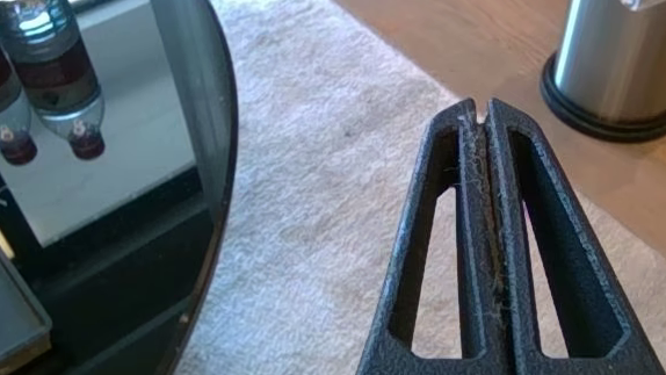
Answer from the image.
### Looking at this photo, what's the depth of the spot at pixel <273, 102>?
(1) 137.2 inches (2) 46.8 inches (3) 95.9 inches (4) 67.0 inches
2

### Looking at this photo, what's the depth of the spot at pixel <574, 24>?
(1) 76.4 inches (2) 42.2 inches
2

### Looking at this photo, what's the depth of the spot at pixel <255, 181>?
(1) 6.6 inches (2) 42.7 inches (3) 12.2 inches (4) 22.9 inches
2

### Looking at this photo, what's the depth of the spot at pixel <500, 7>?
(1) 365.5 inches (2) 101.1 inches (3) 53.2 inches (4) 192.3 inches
3

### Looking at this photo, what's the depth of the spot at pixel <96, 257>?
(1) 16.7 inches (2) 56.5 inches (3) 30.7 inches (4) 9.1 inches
1

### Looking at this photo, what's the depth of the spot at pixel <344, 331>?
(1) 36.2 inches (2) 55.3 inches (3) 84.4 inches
1

